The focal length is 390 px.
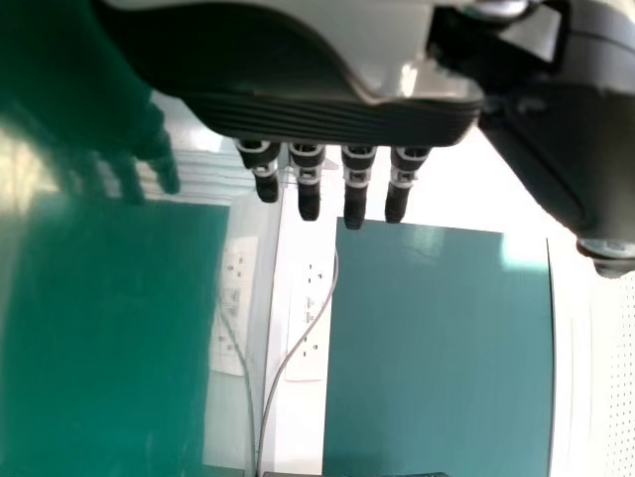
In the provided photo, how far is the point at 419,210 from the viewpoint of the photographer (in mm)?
714
